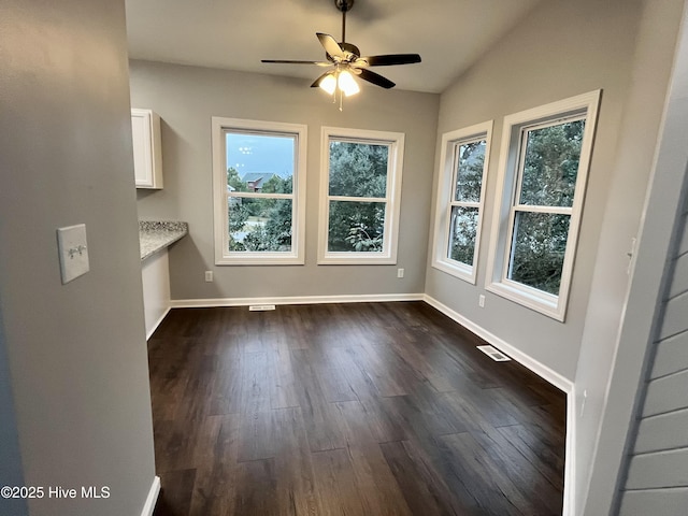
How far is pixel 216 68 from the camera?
3.62 metres

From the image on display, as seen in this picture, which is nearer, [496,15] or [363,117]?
[496,15]

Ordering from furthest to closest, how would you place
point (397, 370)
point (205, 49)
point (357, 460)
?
1. point (205, 49)
2. point (397, 370)
3. point (357, 460)

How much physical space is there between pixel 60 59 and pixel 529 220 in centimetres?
323

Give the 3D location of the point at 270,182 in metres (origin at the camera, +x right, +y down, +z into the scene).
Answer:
(-0.89, -0.91, 4.07)

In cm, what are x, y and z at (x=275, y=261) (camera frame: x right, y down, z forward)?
(-84, 5, 416)

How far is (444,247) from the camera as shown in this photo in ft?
14.2

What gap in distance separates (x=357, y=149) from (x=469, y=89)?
1397 mm

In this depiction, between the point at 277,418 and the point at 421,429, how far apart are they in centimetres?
87

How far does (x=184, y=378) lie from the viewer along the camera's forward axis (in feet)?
8.08

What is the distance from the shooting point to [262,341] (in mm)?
3143

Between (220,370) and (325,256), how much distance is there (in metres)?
2.06

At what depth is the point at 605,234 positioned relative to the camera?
2.03 meters

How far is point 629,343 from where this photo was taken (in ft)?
2.98

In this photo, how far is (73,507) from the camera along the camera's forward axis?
82 cm

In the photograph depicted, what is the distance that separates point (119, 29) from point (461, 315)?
3.67 m

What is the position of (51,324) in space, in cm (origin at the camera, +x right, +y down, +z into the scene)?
(-64, 14, 74)

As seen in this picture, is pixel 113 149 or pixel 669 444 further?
pixel 113 149

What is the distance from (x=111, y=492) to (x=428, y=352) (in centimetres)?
249

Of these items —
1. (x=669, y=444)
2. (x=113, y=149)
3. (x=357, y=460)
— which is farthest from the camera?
(x=357, y=460)

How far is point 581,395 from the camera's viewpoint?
204 cm

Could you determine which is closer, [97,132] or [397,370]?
[97,132]

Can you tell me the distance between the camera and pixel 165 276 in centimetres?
375
